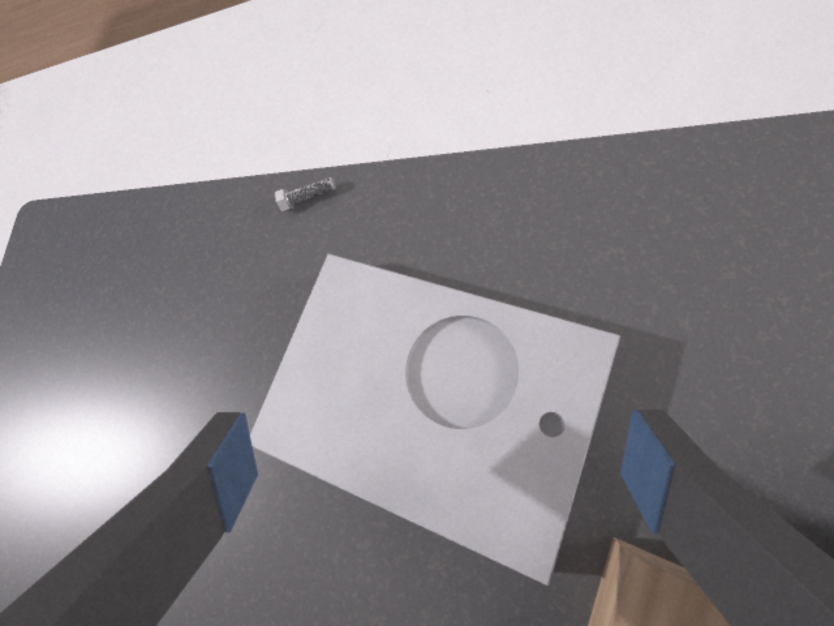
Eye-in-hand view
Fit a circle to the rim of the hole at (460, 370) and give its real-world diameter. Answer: 4.0cm.
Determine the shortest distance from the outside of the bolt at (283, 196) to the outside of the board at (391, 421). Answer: 4.0cm.
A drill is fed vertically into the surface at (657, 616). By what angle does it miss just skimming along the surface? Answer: 90°.
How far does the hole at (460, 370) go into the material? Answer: 0.4cm.
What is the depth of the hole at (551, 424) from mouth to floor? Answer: 0.6cm.
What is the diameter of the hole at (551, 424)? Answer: 0.8cm.
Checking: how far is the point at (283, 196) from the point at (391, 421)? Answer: 11.9cm.
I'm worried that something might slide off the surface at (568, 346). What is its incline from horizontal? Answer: 0°.
